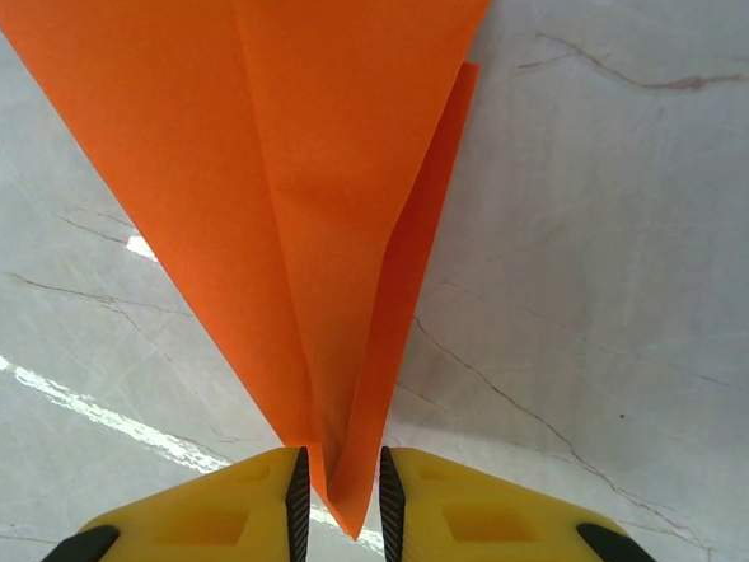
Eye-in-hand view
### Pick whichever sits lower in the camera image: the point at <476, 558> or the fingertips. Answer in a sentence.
The point at <476, 558> is lower in the camera image.

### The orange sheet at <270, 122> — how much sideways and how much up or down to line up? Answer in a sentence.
Before approaching the orange sheet at <270, 122>, the arm must first move 1.3 cm to the left and 5.9 cm up.

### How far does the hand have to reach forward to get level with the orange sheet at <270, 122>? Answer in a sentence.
Ignoring sideways offset, the orange sheet at <270, 122> is ahead of the fingertips along the approach axis by 2.1 cm.

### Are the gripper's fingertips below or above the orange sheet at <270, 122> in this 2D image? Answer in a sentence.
In the 2D image, the gripper's fingertips are below the orange sheet at <270, 122>.

